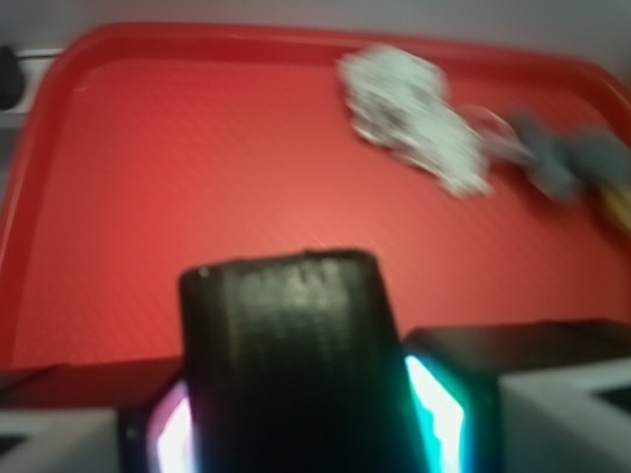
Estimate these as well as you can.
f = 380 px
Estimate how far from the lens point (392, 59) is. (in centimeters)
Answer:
28.4
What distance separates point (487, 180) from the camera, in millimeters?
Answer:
278
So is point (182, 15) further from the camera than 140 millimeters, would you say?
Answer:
Yes
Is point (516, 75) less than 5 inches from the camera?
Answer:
No
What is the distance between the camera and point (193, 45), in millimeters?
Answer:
294
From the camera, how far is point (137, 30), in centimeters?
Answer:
29.0
